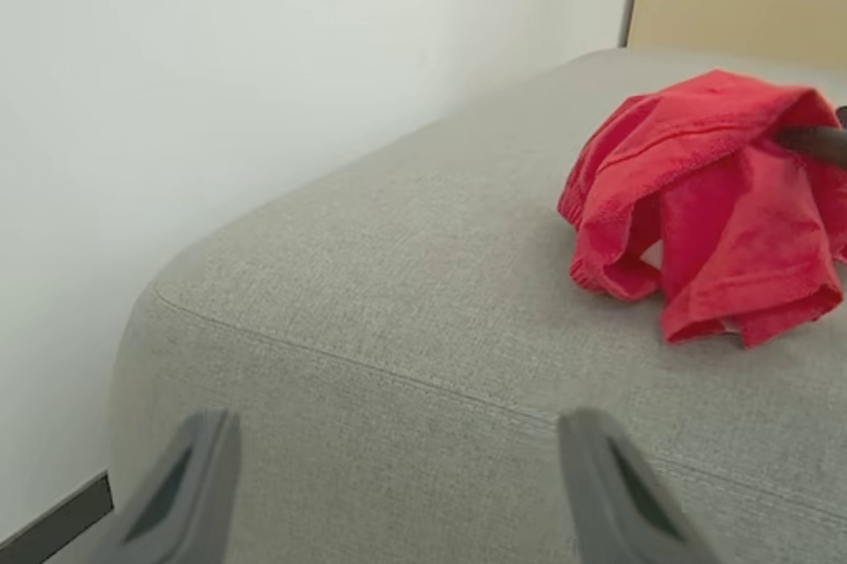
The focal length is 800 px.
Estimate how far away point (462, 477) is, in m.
0.415
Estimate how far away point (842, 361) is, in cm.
41.1
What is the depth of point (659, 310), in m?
0.436
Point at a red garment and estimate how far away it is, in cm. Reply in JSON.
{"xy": [685, 181], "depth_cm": 40.2}
